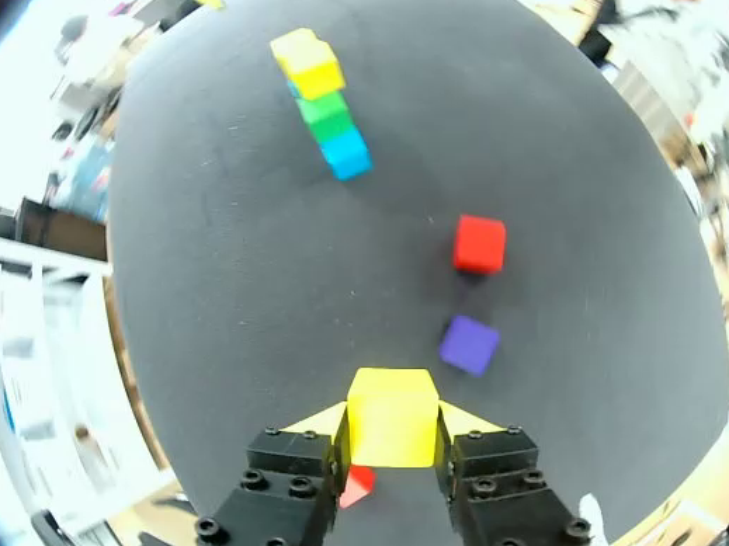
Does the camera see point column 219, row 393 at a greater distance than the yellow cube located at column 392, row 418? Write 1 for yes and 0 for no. 1
